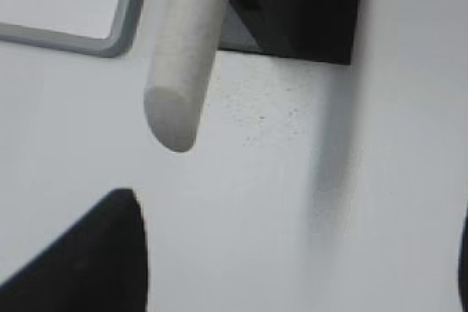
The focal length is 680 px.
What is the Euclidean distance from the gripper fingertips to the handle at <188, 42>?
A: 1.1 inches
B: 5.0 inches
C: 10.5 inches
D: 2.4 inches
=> B
